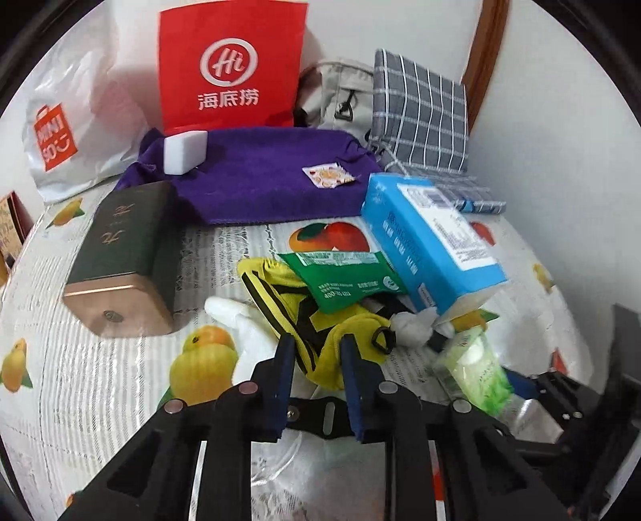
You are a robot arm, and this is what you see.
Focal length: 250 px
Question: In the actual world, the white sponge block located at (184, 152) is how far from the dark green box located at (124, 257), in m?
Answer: approximately 0.189 m

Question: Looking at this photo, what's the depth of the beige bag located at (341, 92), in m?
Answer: approximately 0.344 m

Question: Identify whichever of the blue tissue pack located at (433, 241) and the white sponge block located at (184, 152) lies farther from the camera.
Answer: the white sponge block

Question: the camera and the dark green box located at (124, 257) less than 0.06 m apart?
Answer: no

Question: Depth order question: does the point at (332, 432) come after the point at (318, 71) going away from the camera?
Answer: no

